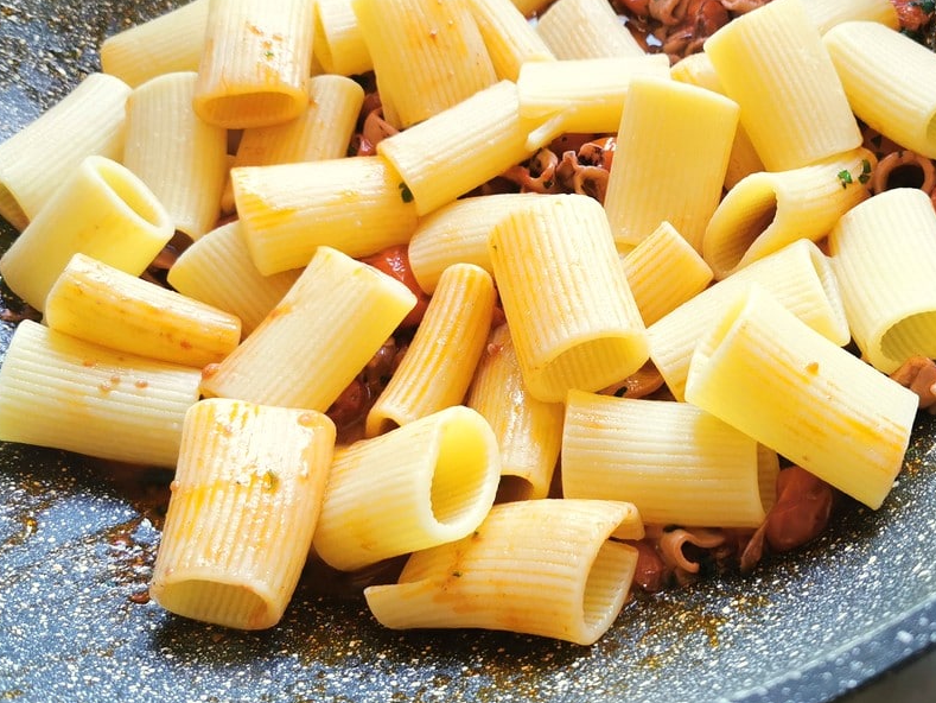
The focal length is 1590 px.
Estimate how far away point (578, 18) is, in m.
0.393
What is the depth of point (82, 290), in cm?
33.2
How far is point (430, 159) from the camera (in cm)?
35.5
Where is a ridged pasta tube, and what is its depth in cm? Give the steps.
Location: (520, 574)
Endpoints: (369, 602), (637, 551)
Span in the image = sqrt((637 - 369)**2 + (602 - 551)**2) = 273 px
Physical span ~ 5.2 cm
Depth = focal length * physical span / span in the image = 1590 * 5.2 / 273 = 30.3 cm
